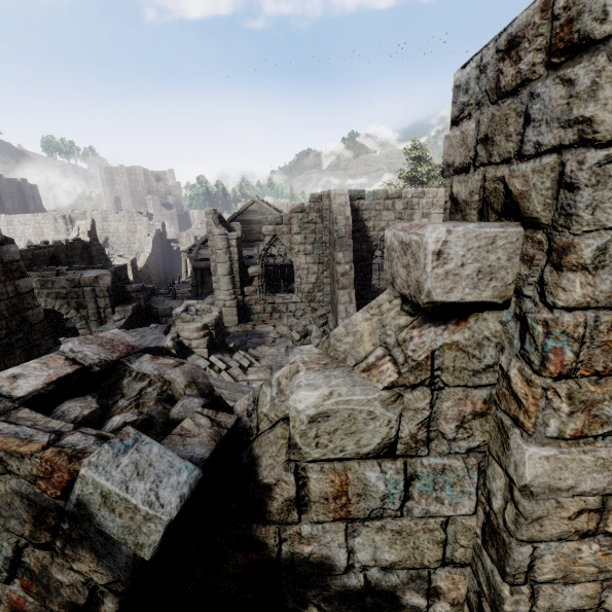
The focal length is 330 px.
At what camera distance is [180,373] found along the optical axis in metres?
2.55

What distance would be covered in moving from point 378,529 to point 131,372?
2082 millimetres

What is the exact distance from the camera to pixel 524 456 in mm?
1650

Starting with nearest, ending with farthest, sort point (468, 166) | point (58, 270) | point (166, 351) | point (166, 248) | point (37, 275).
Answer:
point (468, 166)
point (166, 351)
point (37, 275)
point (58, 270)
point (166, 248)

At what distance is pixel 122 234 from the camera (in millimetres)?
37599

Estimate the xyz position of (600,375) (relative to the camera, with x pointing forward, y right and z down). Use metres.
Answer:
(1.51, 1.36, 0.32)

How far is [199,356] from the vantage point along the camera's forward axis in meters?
10.7

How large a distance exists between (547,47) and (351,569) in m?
3.14

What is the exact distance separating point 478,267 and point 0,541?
272 centimetres

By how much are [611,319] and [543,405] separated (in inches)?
18.9

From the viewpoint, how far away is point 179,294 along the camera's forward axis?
23.4 metres

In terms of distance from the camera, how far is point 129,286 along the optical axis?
15732 mm

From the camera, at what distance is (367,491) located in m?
2.08

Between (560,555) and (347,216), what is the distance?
40.2ft

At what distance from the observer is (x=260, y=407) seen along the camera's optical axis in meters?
2.46

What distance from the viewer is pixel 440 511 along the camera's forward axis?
2146mm

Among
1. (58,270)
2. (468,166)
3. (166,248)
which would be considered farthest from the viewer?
(166,248)

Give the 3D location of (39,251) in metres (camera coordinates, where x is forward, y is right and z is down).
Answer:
(18.44, -14.89, -3.04)

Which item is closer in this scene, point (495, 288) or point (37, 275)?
point (495, 288)

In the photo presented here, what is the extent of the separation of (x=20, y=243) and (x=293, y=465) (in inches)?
1887

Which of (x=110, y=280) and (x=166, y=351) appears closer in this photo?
(x=166, y=351)

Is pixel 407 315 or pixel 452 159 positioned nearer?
pixel 407 315

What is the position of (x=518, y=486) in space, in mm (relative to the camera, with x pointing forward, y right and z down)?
(1712, 1116, 944)
